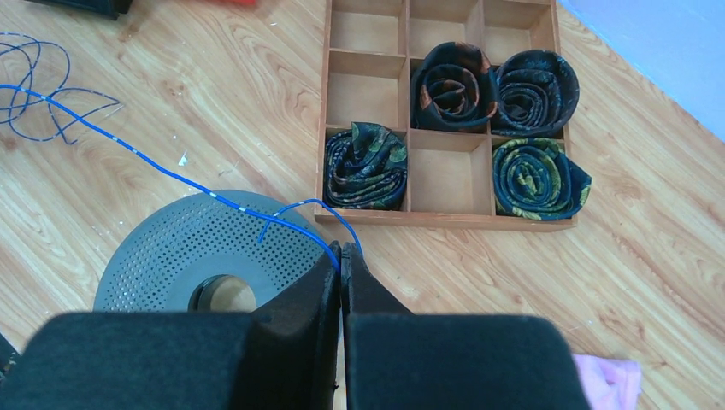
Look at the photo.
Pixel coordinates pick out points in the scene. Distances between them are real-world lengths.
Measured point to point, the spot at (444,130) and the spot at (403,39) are one hundred sixteen millimetres apart.
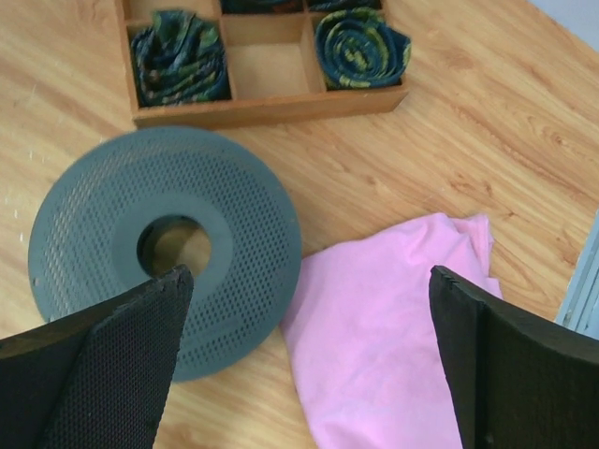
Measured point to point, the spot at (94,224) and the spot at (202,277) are ninety millimetres apart.
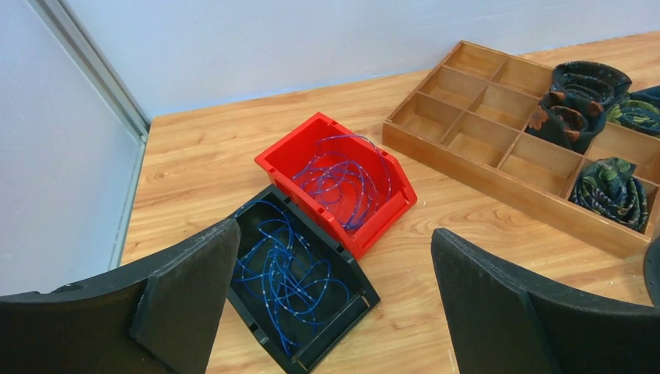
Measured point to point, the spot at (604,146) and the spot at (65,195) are seven hundred fifty-seven millimetres apart.
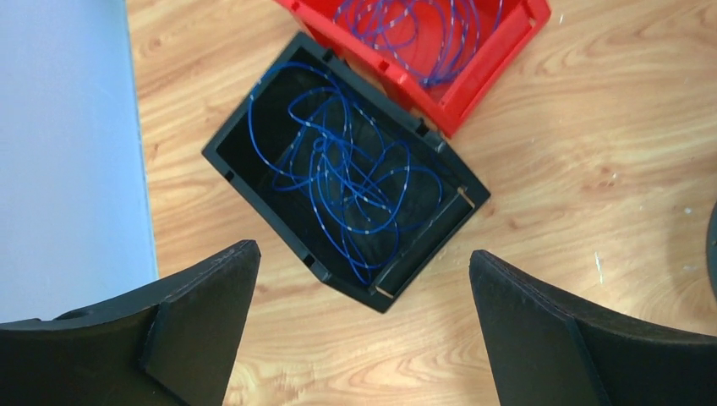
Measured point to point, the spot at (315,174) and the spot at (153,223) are one hundred eighty-nine millimetres apart.
